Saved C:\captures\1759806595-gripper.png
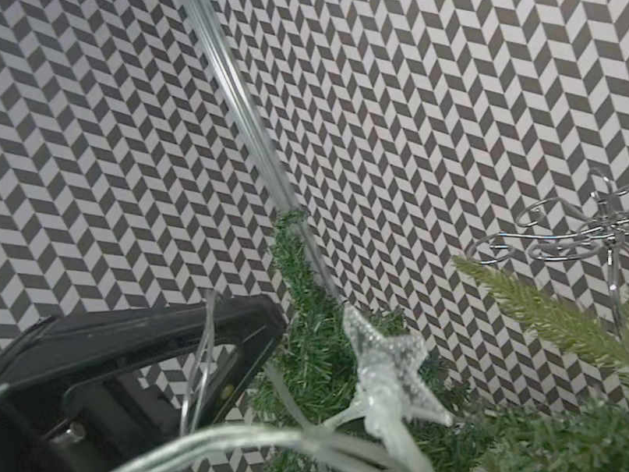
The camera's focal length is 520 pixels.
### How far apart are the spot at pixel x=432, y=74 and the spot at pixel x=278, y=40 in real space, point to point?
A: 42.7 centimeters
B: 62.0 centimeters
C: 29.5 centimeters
C

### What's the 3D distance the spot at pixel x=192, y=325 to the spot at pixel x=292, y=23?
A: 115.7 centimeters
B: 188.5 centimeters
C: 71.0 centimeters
C

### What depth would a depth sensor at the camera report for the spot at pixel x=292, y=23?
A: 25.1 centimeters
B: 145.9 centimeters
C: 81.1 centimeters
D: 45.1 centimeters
C

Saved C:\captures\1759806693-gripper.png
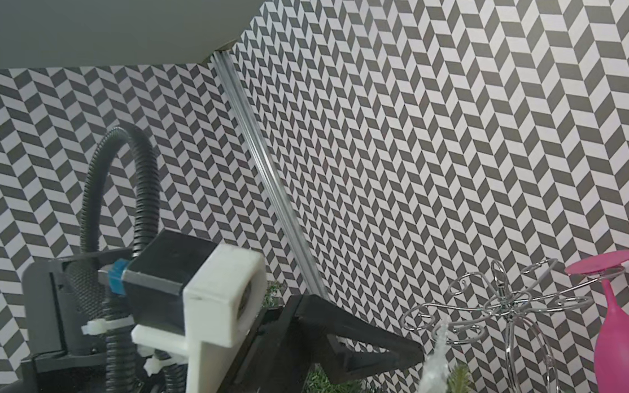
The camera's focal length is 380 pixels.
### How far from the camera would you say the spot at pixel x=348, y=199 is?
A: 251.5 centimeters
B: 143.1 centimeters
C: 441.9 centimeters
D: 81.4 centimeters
D

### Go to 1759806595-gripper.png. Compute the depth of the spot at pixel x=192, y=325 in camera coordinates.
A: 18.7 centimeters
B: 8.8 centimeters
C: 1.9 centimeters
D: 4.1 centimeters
A

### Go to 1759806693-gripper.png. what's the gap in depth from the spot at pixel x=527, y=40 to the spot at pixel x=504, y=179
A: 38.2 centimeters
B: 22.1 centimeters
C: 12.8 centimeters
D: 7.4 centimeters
D

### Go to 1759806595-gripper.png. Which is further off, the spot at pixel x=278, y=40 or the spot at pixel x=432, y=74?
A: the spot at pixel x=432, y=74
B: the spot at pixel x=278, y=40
B

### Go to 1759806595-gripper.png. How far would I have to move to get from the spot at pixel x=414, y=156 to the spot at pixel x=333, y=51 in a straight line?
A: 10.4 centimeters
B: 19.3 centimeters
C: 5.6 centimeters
B

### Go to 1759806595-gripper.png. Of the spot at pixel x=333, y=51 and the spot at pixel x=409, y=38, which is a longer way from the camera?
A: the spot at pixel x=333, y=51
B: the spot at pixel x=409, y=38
A

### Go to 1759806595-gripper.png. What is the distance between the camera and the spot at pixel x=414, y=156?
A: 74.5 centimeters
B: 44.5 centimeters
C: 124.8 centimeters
A

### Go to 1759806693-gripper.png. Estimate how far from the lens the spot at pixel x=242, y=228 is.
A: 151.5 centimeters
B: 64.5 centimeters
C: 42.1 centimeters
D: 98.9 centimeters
D

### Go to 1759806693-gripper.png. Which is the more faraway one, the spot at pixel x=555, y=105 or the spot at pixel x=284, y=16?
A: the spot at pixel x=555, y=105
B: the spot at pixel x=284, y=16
B

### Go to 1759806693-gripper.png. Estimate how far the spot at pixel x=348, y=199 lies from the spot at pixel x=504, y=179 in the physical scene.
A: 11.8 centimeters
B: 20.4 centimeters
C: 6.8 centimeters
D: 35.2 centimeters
D

